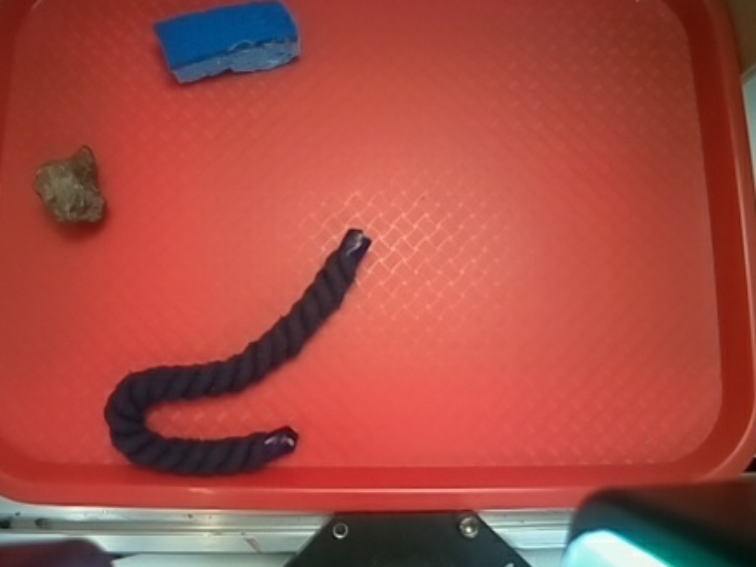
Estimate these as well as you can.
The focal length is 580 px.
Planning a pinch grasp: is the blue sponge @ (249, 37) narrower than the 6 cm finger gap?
yes
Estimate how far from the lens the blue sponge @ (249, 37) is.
Its depth is about 0.28 m.
